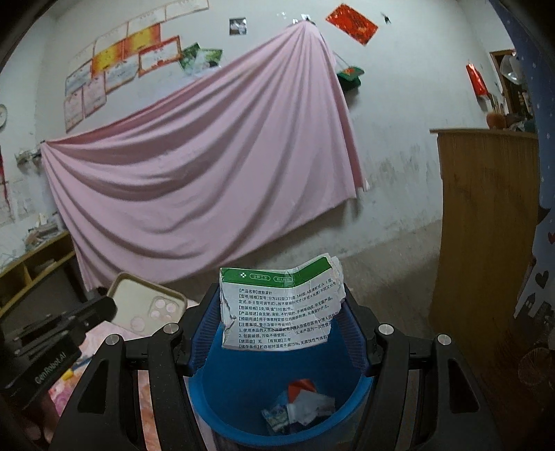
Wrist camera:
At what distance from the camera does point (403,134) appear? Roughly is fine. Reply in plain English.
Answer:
Close to 111 centimeters.
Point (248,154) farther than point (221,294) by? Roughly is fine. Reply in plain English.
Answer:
Approximately 91 centimeters.
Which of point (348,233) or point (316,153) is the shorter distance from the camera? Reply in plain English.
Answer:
Point (316,153).
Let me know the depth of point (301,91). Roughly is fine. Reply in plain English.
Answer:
Maybe 92 centimeters.
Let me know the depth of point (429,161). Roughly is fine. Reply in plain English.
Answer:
The camera is 119 centimeters from point (429,161).
